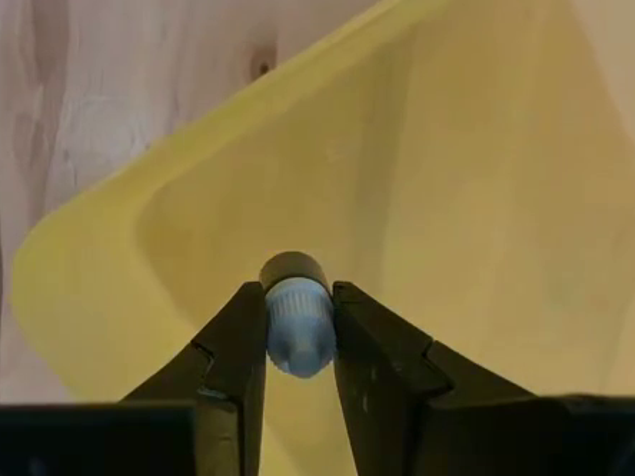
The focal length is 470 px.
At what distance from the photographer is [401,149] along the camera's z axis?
163mm

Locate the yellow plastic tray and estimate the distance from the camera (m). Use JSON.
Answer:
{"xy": [494, 189], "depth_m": 0.173}

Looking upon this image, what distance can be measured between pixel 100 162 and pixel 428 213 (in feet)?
0.370

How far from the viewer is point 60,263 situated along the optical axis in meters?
0.147

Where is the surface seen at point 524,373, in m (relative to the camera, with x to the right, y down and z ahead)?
(0.079, 0.053, 0.191)

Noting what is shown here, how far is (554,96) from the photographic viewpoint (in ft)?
0.558

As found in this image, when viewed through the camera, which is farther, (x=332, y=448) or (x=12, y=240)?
(x=332, y=448)

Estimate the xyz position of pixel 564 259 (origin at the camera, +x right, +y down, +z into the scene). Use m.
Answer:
(0.091, 0.008, 0.184)

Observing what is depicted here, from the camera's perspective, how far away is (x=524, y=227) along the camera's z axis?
0.585 feet

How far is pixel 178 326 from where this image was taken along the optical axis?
160mm

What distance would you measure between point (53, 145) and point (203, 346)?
0.105 meters

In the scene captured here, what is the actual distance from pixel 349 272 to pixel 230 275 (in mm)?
42

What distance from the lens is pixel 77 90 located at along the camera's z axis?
0.138 m

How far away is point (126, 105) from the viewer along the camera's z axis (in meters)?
0.142

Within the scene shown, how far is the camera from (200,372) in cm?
6.4

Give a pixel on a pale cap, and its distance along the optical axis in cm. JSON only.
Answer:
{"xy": [296, 325], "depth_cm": 9.2}

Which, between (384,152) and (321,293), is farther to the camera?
(384,152)

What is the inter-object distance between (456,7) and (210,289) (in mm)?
124

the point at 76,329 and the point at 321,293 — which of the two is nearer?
the point at 321,293
